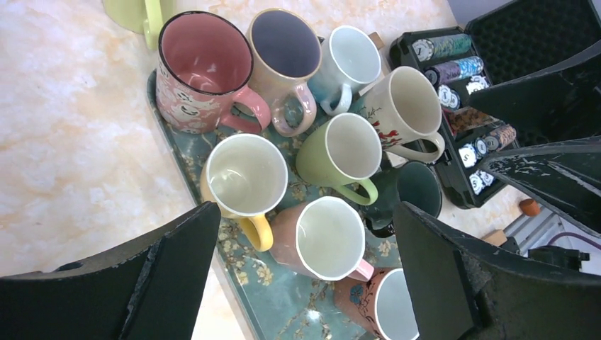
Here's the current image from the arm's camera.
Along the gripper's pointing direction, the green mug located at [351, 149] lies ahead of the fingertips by 19.4 cm.
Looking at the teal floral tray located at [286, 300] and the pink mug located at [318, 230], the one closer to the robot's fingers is the pink mug.
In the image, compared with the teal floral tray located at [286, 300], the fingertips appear higher.
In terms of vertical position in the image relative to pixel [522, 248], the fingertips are further up.
